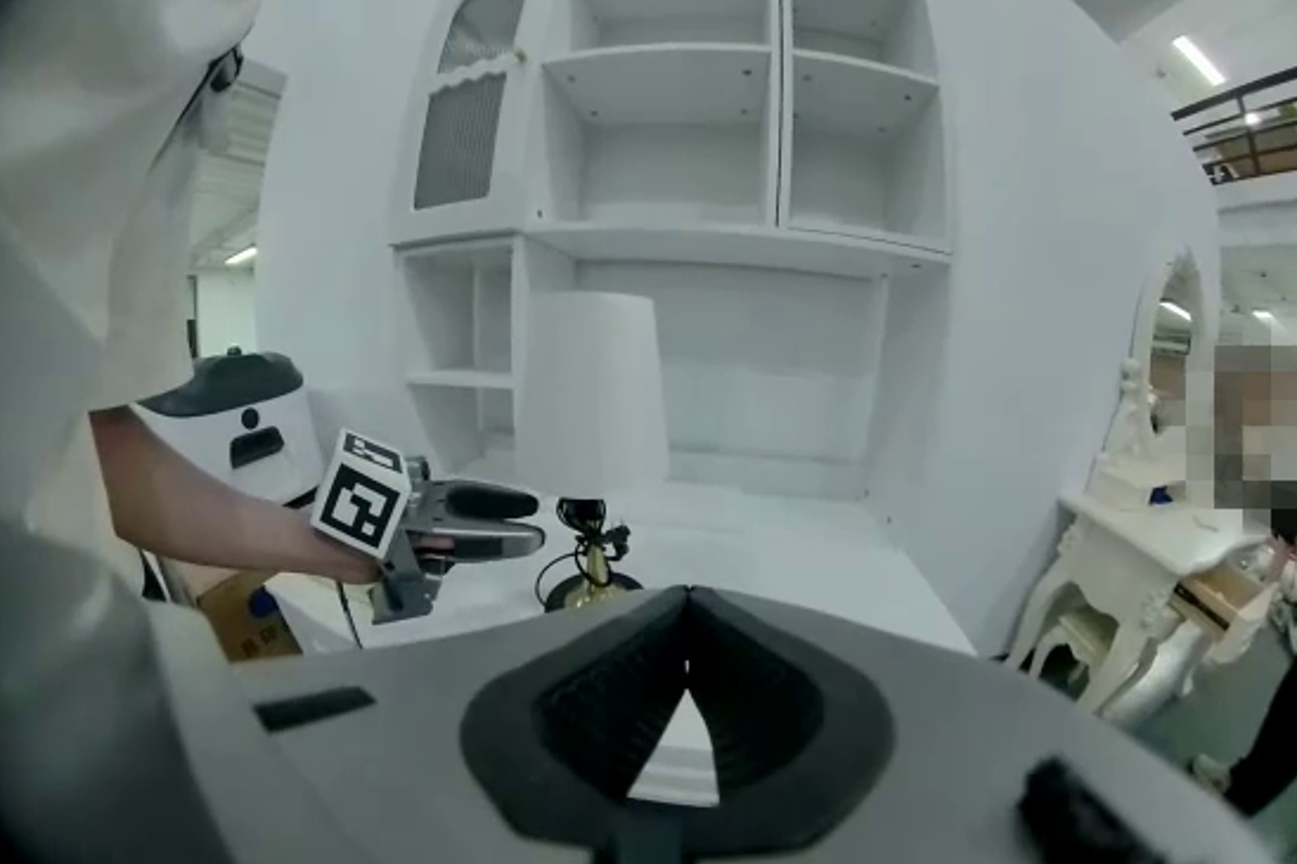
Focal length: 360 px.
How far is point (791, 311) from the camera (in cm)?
74.2
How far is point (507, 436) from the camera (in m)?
0.865
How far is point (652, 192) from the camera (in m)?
0.704
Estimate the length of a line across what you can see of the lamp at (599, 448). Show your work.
True span ≈ 13.6 cm
Edges: (520, 454), (666, 443)
Span in pixels = sqrt((666 - 520)^2 + (454 - 443)^2) = 146 px
